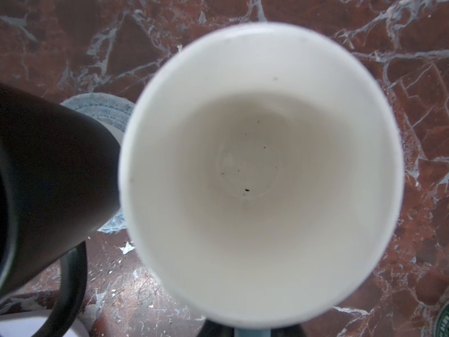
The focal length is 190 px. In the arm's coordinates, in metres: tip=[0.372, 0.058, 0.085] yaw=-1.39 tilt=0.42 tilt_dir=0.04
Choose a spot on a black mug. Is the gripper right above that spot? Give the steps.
Black mug: pixel (52, 152)
Going straight down, the gripper lands at: (244, 225)
Gap right in the image ~ -0.077 m
Gap up in the image ~ 0.058 m
Image right, in the arm's axes = (cos(yaw), sin(yaw)) = (cos(-1.39), sin(-1.39)) = (0.180, -0.984)
Image up, in the arm's axes = (-sin(yaw), cos(yaw)) = (0.984, 0.180)
Move = gap right * image right + gap up * image up = -0.077 * (0.180, -0.984) + 0.058 * (0.984, 0.180) = (0.043, 0.086) m
Target = tip + move = (0.372, 0.058) + (0.043, 0.086) = (0.415, 0.144) m
Distance to move = sqrt(0.043**2 + 0.086**2) = 0.096 m
Lined up (within 0.02 m)? 0.096 >= 0.02, so no
